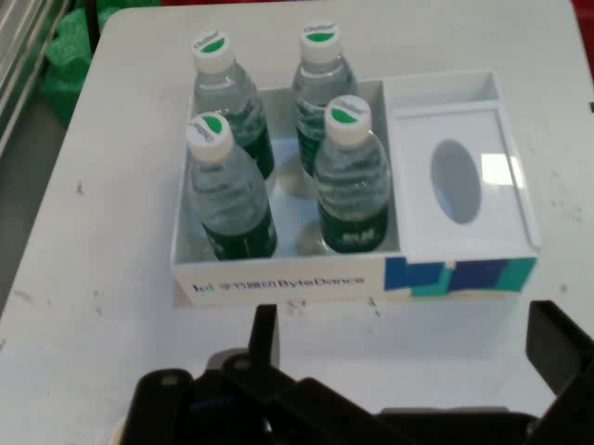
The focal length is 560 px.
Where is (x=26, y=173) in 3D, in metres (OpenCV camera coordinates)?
(-0.443, -0.079, 0.927)

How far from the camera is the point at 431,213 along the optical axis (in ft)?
1.512

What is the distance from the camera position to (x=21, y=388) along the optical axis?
0.510 m

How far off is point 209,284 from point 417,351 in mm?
188

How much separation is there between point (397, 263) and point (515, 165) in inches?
5.18

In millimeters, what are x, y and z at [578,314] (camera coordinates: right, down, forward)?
(240, 79, 483)

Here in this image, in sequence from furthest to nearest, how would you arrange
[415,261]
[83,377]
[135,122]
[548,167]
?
[135,122] > [548,167] > [83,377] > [415,261]

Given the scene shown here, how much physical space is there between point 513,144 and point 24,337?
18.92 inches

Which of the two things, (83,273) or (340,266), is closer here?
(340,266)

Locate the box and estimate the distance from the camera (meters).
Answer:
[279,285], 0.492 meters

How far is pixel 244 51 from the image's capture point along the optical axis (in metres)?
0.704

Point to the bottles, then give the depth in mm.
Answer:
(348,177), 411 mm

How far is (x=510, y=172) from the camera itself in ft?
1.548

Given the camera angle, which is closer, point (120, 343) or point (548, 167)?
point (120, 343)

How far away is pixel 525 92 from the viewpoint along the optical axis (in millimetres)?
615

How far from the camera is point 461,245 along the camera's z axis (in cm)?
44.4

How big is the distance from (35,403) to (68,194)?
226mm

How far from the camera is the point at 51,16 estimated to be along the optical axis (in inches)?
34.29

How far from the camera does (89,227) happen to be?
592 millimetres
